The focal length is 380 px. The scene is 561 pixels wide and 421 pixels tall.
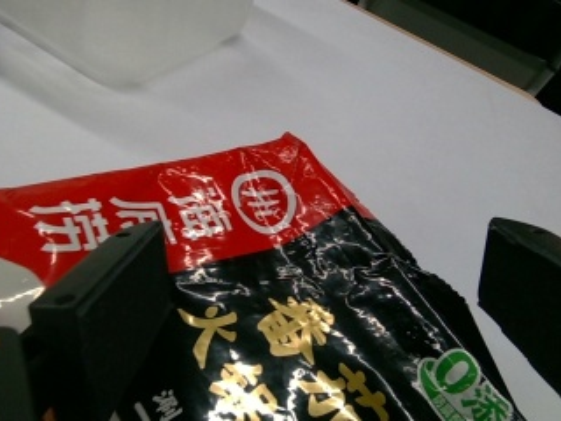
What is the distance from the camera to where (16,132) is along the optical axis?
0.17m

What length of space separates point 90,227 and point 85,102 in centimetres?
11.1

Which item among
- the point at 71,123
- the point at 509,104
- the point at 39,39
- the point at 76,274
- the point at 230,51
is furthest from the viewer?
the point at 509,104

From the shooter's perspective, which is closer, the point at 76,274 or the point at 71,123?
the point at 76,274

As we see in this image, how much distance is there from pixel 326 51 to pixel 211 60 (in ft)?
0.34

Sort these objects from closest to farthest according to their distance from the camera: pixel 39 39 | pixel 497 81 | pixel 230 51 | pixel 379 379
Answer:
pixel 379 379 → pixel 39 39 → pixel 230 51 → pixel 497 81

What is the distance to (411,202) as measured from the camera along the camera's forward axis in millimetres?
211

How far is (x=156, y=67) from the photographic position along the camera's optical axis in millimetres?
214

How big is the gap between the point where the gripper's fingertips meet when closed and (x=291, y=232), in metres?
0.03

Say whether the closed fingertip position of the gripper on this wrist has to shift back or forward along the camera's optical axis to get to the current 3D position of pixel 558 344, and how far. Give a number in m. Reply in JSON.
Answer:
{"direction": "back", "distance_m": 0.045}

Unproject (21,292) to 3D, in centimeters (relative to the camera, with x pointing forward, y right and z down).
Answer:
(8.9, -6.0, 1.9)

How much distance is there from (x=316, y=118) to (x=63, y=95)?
0.453 feet

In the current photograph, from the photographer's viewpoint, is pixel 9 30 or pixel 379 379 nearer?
pixel 379 379

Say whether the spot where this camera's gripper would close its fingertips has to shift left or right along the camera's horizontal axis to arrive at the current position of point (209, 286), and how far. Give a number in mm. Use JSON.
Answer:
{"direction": "left", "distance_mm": 34}

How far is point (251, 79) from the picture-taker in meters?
0.25

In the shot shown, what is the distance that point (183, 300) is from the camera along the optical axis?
0.371 ft

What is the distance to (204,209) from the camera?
134mm

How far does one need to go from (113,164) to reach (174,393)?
11.0cm

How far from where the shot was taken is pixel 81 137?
17.5 centimetres

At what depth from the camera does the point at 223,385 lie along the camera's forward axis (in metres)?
0.10

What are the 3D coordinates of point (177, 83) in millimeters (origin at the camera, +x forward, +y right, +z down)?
(222, -59, -74)

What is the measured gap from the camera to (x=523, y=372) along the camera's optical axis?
0.518 feet

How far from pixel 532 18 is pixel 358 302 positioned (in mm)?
1892

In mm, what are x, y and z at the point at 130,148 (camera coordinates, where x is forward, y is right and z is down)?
(179, -70, -29)

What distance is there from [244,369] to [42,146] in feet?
0.43

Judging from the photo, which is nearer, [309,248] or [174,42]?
[309,248]

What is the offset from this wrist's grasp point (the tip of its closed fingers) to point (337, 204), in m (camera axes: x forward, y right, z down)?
(0.033, 0.010, -0.011)
